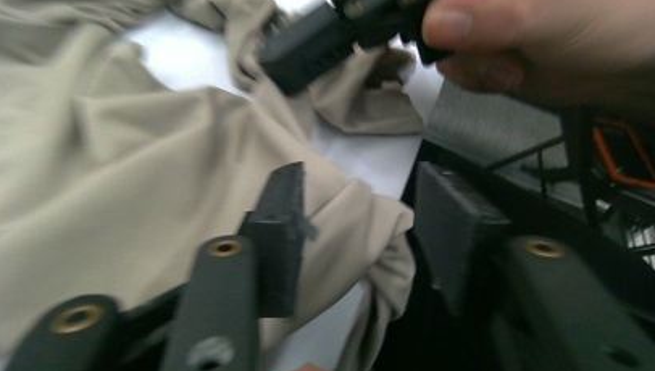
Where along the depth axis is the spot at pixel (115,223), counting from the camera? 0.142 meters.
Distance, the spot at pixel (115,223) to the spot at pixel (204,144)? 0.052 meters.
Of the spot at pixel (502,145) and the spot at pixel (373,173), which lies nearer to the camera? The spot at pixel (373,173).
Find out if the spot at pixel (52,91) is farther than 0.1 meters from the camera Yes.
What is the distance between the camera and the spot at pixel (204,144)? 0.168 meters.
